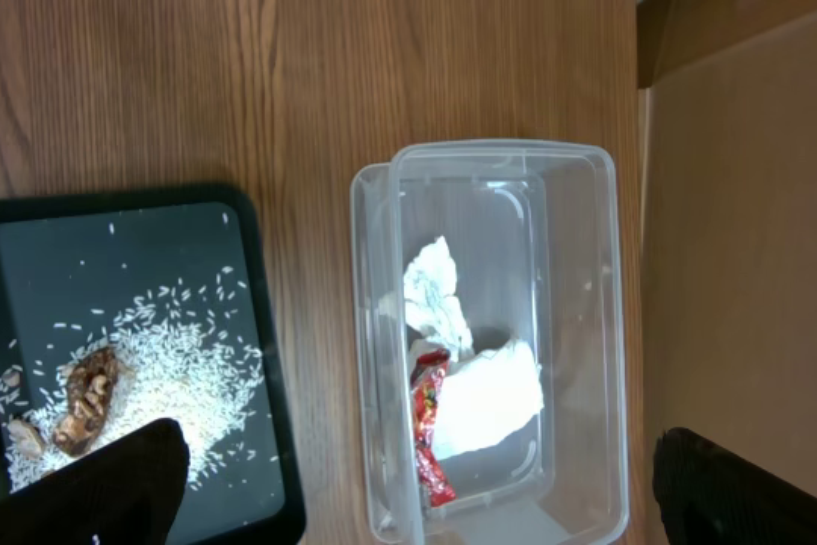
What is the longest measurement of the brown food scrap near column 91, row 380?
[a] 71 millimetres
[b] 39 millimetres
[a] 71 millimetres
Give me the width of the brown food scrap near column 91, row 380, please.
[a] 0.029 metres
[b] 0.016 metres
[a] 0.029 metres
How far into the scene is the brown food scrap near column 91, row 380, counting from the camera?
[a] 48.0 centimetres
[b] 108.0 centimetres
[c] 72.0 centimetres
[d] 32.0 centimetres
[d] 32.0 centimetres
